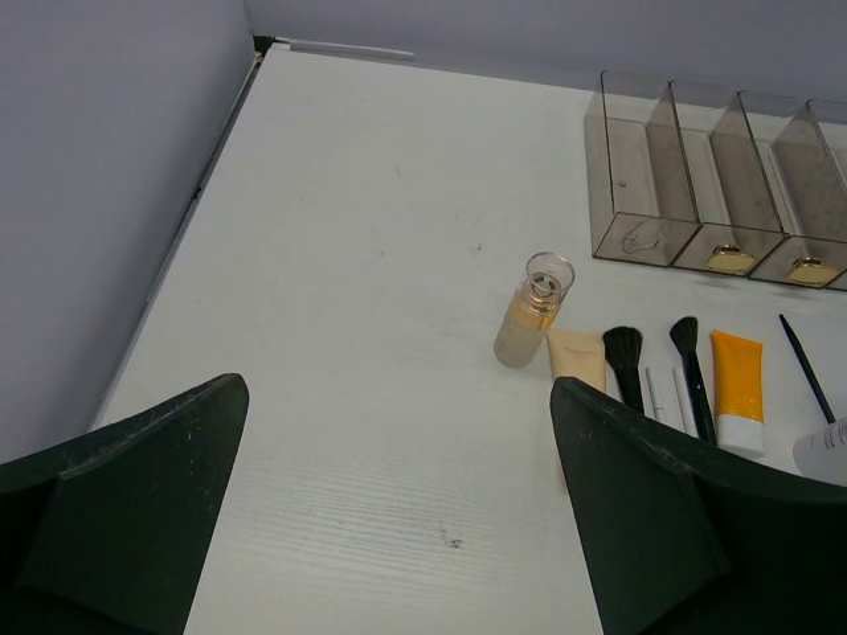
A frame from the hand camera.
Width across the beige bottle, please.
That'd be about 3.5 cm.

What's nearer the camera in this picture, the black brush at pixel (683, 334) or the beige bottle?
The nearer one is the beige bottle.

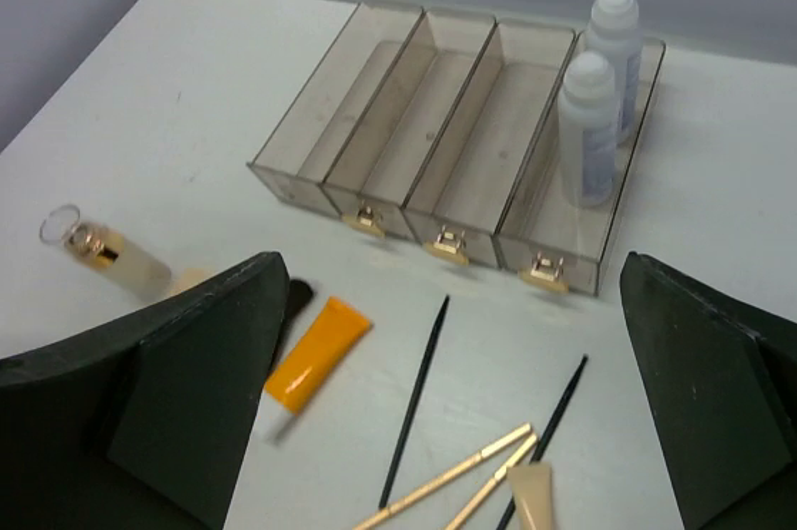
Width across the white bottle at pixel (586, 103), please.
That'd be about 4.0 cm.

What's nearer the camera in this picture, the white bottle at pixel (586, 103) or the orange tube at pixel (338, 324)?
The nearer one is the white bottle.

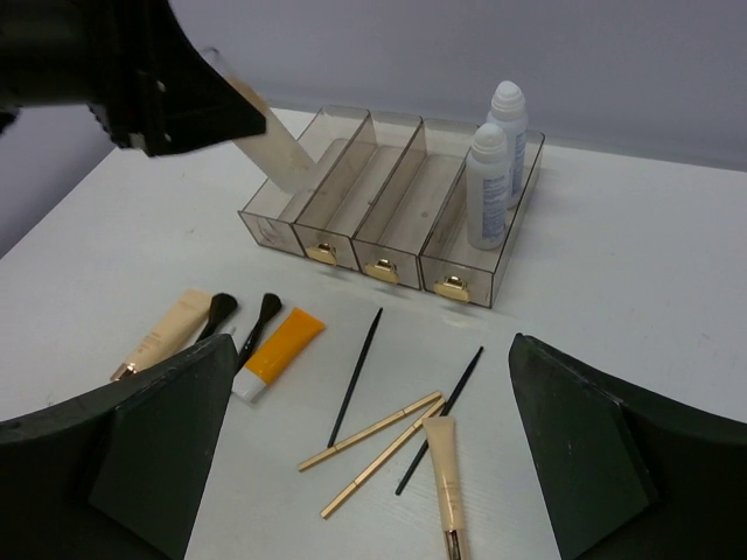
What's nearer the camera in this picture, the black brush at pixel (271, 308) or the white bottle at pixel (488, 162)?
The nearer one is the white bottle.

